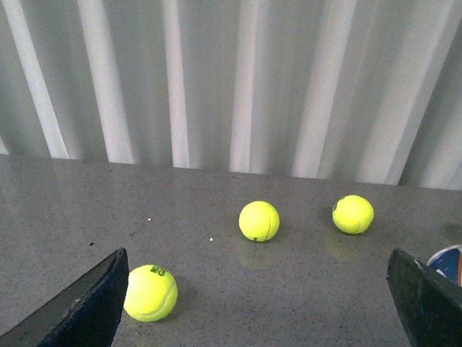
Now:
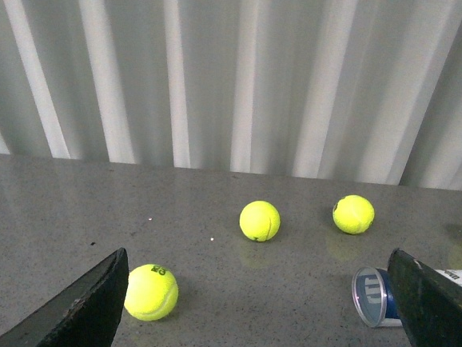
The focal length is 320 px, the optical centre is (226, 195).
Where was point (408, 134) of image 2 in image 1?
[407, 134]
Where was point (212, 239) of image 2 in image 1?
[211, 239]
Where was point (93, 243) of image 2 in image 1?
[92, 243]
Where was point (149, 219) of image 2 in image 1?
[148, 219]
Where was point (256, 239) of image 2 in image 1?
[255, 239]
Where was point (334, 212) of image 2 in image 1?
[333, 212]
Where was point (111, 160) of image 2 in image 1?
[110, 160]
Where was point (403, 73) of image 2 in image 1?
[402, 73]
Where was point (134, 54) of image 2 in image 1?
[133, 54]
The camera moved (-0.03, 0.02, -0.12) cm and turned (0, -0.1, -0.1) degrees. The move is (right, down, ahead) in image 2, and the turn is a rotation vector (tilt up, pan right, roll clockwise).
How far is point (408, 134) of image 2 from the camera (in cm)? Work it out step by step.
Match in image 1: (407, 134)
Lens distortion: small
With the camera's turn undone = (407, 134) rotated by (0, 0.1, 0.1) degrees = (408, 134)
Disparity in x = 408 − 408 = 0 px, too small to triangulate
Depth ≈ 66.3 cm
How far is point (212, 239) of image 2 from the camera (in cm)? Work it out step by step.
Match in image 1: (211, 239)
Lens distortion: small
With the camera's turn undone = (211, 239) rotated by (0, 0.1, 0.1) degrees = (211, 239)
Disparity in x = 211 − 212 = -1 px, too small to triangulate
Depth ≈ 53.2 cm
